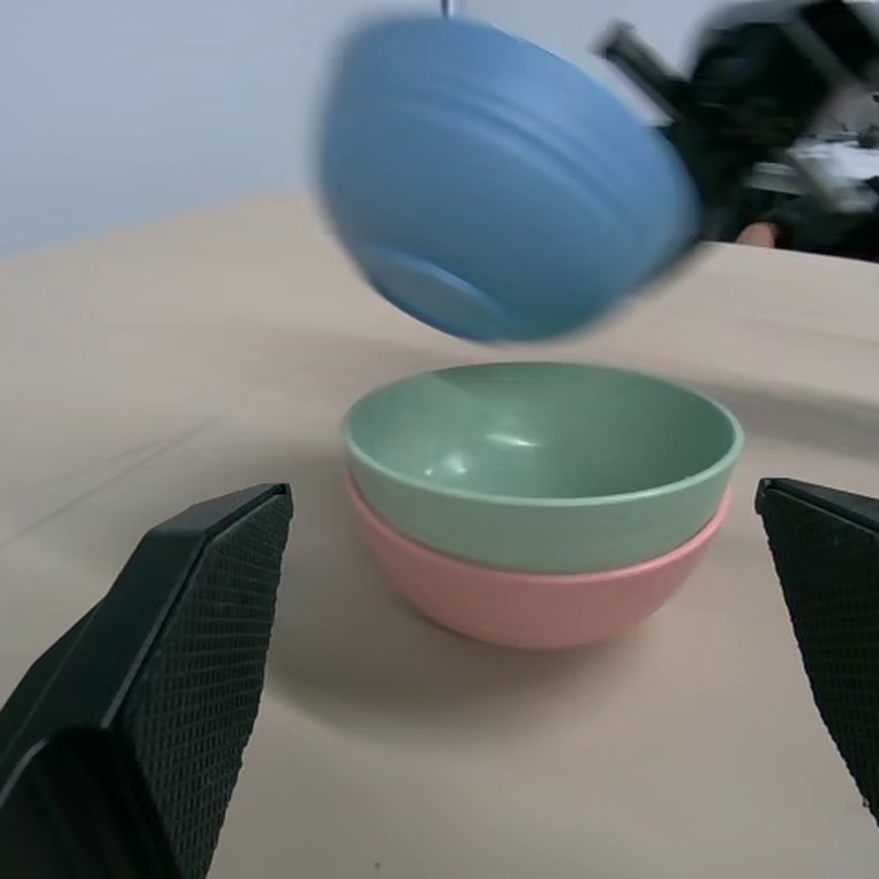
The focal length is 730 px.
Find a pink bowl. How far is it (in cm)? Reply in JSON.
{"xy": [542, 612], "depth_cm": 20.3}
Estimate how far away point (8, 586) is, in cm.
25.8
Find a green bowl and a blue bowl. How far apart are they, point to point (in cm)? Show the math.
Green bowl: pixel (546, 467), depth ~ 29.0 cm
Blue bowl: pixel (502, 200), depth ~ 19.2 cm
Offset in the image plane ~ 7.8 cm
Depth offset = 29.0 - 19.2 = 9.8 cm
Distance = sqrt(offset in the image plane**2 + depth offset**2) = sqrt(7.8**2 + 9.8**2) = 12.5 cm
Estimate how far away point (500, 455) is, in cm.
29.3
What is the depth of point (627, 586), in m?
0.201
